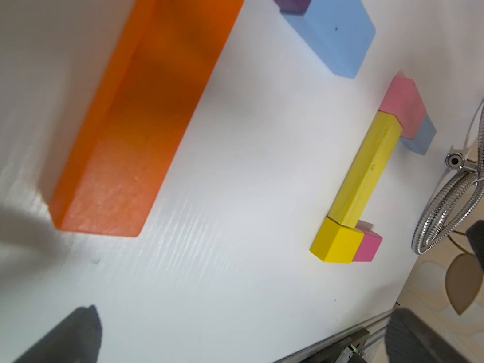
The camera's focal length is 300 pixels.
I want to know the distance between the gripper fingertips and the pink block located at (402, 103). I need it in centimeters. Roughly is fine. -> 20 cm
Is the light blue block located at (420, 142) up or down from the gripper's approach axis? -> down
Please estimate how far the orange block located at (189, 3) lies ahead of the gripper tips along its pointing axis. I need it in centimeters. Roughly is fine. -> 4 cm
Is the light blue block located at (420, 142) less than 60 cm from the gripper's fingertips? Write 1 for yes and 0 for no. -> 1
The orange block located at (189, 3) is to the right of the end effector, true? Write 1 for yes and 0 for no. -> 0
